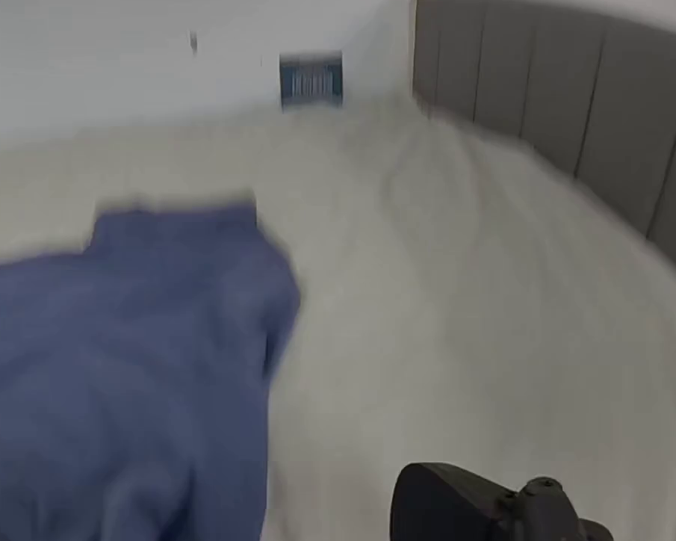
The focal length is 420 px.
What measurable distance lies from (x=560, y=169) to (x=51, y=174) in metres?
0.884

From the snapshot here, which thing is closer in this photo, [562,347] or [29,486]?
[29,486]

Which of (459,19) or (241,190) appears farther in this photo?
(459,19)

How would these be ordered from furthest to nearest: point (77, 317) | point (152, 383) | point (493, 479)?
1. point (77, 317)
2. point (152, 383)
3. point (493, 479)

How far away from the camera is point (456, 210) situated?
57.0 centimetres

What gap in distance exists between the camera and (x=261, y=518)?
0.244 metres

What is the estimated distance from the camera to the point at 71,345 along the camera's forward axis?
1.067 feet

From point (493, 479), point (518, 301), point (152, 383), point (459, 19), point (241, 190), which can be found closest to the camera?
point (493, 479)

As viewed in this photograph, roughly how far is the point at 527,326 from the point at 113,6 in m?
1.099

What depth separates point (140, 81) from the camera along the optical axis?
956mm

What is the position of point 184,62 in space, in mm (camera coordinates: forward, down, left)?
(970, -550, 366)

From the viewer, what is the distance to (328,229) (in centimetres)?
52.1

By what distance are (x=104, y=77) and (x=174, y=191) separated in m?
0.623

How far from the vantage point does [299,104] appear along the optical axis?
112.7cm

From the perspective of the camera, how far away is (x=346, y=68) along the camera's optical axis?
3.677 feet

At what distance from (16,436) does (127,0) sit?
1.042m

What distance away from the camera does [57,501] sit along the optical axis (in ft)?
0.706

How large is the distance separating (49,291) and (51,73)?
0.845 m

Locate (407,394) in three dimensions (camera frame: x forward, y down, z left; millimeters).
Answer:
(339, 99, -60)

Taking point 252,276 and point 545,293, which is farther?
point 545,293

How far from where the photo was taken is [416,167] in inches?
26.93

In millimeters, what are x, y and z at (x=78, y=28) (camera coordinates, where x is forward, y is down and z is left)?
(818, -637, 610)

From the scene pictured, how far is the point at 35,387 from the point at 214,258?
0.732 ft
